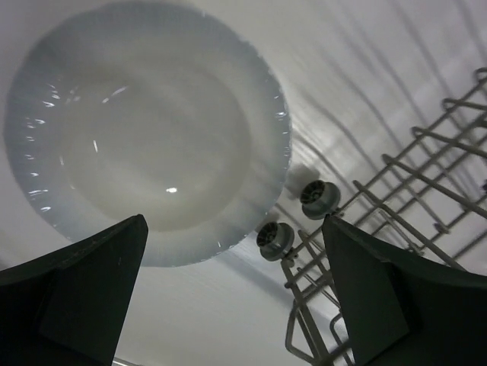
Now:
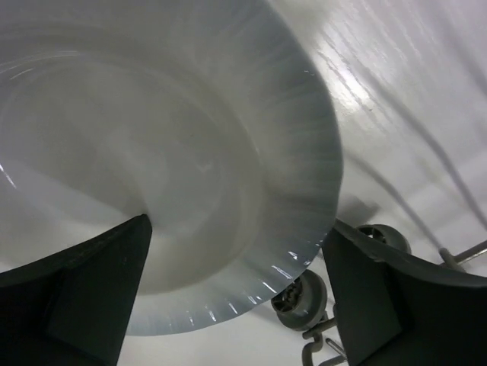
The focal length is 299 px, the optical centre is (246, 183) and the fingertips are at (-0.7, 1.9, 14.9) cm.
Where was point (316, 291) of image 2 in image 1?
[287, 231]
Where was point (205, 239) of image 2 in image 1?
[214, 190]
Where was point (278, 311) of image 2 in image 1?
[260, 246]
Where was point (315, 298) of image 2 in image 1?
[286, 235]
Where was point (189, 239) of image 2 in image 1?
[201, 194]
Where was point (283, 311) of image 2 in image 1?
[263, 245]
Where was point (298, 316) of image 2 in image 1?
[273, 248]
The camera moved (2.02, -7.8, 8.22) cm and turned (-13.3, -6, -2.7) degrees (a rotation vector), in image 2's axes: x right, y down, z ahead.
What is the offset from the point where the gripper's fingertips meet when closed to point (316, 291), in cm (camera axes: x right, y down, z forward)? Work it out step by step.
In image 1: (287, 231)
Lens distortion: small
With the camera's turn undone = (287, 231) rotated by (13.3, 6, 2.7) degrees = (318, 164)
Disparity in y = 164 − 291 = -127 px
Pixels from centre = 164 − 183 = -19 px
Depth = (focal length × move down − pixels from centre × move ahead) ÷ disparity = (299 × (-7.8) − (-19) × 8.22) ÷ (-127) = (-2332.2 − (-156.18)) ÷ (-127) = -2176.02 ÷ (-127) = 17.1 cm
Right of the camera = (x − centre x) × depth ÷ focal length = (316 − 246) × 17.1 ÷ 299 = 4.0 cm
Down from the camera = (y − centre y) × depth ÷ focal length = (291 − 183) × 17.1 ÷ 299 = 6.2 cm
From the fingertips = (right, down, depth) − fingertips = (4.0, 6.2, 17.1) − (-0.7, 1.9, 14.9) = (4.7, 4.3, 2.2) cm
Would the fingertips close on that exact spot? no
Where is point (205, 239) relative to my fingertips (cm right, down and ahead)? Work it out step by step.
In image 1: (214, 190)
Lens distortion: small
With the camera's turn undone = (214, 190) rotated by (13.3, 6, 2.7) degrees = (247, 119)
Disparity in y = 119 − 239 = -120 px
Pixels from centre = 119 − 183 = -64 px
Depth = (focal length × move down − pixels from centre × move ahead) ÷ disparity = (299 × (-7.8) − (-64) × 8.22) ÷ (-120) = (-2332.2 − (-526.08)) ÷ (-120) = -1806.12 ÷ (-120) = 15.1 cm
Right of the camera = (x − centre x) × depth ÷ focal length = (205 − 246) × 15.1 ÷ 299 = -2.1 cm
Down from the camera = (y − centre y) × depth ÷ focal length = (239 − 183) × 15.1 ÷ 299 = 2.8 cm
From the fingertips = (right, down, depth) − fingertips = (-2.1, 2.8, 15.1) − (-0.7, 1.9, 14.9) = (-1.4, 0.9, 0.2) cm
Would the fingertips close on that exact spot? yes
